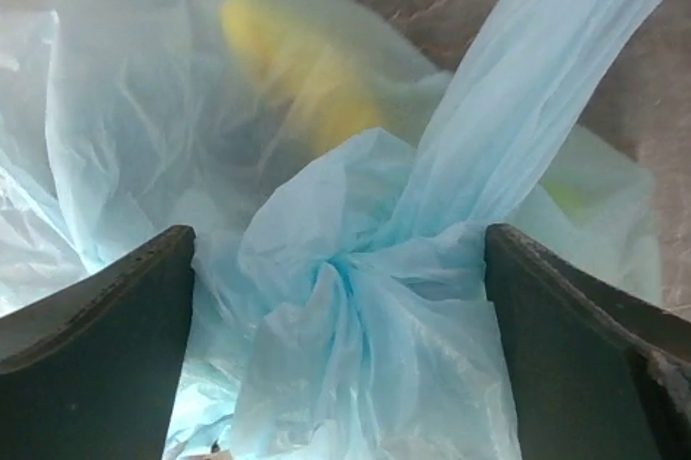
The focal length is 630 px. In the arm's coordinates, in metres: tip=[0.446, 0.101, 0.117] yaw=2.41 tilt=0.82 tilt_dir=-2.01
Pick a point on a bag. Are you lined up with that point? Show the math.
Bag: at (187, 92)
Going straight down, the gripper lands at: (341, 236)
Offset right in the picture ≈ -0.046 m
Offset up in the picture ≈ 0.034 m
Picture right, in the arm's axes = (cos(yaw), sin(yaw)) = (cos(2.41), sin(2.41)) = (-0.744, 0.668)
Picture up, in the arm's axes = (-sin(yaw), cos(yaw)) = (-0.668, -0.744)
Move = offset right × picture right + offset up × picture up = -0.046 × (-0.744, 0.668) + 0.034 × (-0.668, -0.744) = (0.012, -0.056) m
Goal = tip + move = (0.446, 0.101) + (0.012, -0.056) = (0.458, 0.045) m
Length of the move = √(0.012² + (-0.056)²) = 0.057 m
Lined up (within 0.02 m)? 0.057 ≥ 0.02, so no
